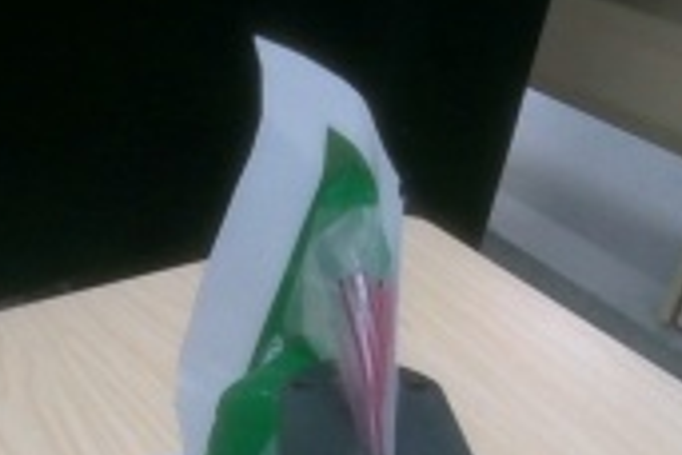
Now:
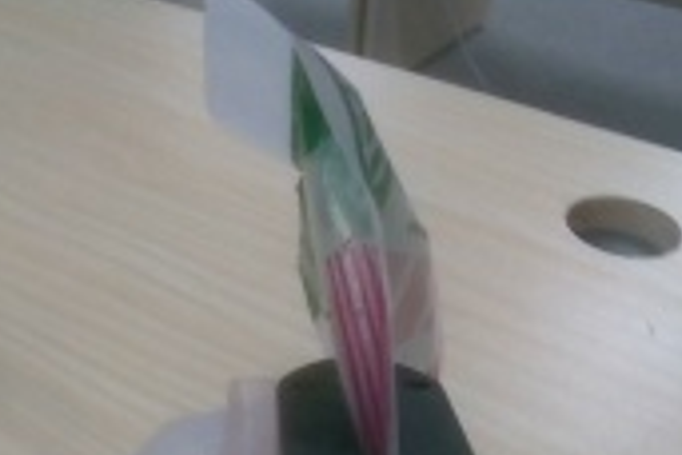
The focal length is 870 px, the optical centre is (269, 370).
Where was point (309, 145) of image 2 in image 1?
moved
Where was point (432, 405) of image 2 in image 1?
on the gripper
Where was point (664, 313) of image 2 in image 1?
out of view
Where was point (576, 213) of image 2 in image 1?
out of view
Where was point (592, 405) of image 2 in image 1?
out of view
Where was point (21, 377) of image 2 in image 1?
out of view
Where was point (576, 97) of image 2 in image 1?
out of view
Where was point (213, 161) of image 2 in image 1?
out of view
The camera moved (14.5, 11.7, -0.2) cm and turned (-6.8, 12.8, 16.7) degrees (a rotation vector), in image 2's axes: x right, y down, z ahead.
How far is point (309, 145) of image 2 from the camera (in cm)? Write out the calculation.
Match in image 1: it moved, so can't triangulate
Depth ≈ 12.1 cm
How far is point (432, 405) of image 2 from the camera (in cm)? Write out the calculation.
Match in image 1: it moves with the camera, so can't triangulate
Depth ≈ 10.0 cm
